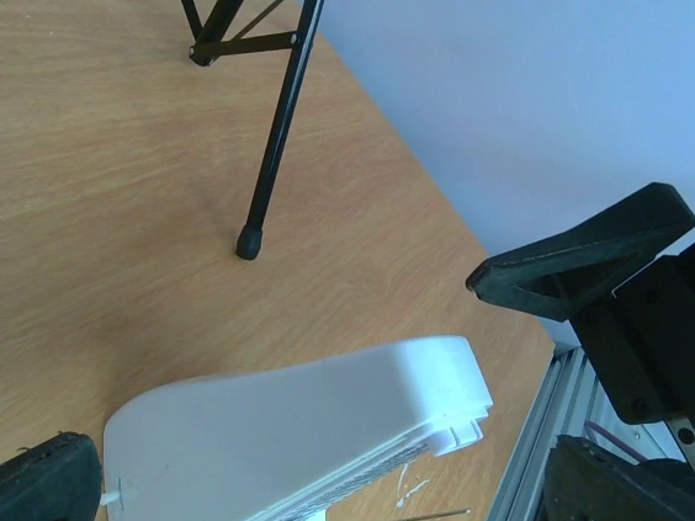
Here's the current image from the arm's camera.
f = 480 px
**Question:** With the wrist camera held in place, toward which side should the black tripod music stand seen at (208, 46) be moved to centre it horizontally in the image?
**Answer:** right

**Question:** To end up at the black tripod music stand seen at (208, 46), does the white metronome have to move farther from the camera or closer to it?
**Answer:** farther

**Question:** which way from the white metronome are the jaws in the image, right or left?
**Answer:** right

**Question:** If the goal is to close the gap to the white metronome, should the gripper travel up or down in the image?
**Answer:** down

